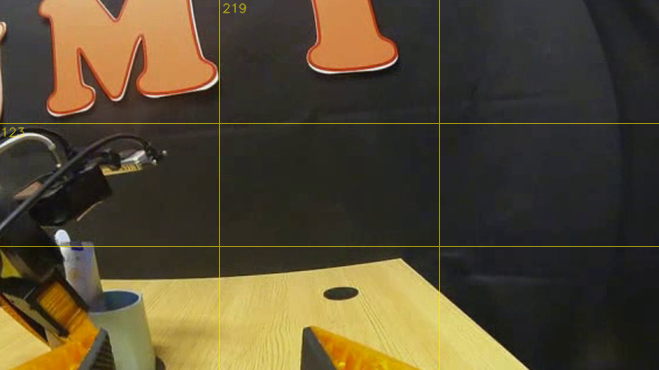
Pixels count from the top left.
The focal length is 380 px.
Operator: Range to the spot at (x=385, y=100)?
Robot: I'd say 597 millimeters.
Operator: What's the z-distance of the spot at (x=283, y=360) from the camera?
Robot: About 330 millimeters.
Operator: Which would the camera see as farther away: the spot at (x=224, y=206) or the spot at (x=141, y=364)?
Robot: My answer is the spot at (x=224, y=206).
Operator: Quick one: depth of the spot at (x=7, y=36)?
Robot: 518 millimeters or so.
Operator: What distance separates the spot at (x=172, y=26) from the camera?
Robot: That's 541 millimeters.
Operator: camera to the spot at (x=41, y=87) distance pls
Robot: 549 millimeters or so.
